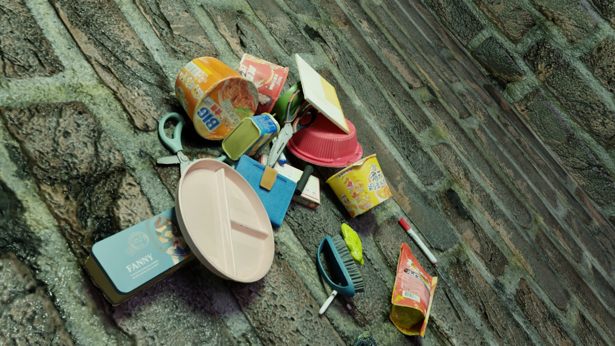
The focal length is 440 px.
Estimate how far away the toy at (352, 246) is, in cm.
96.9
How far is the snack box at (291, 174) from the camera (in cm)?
98.2
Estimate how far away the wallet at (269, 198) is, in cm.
88.8
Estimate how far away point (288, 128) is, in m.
0.973
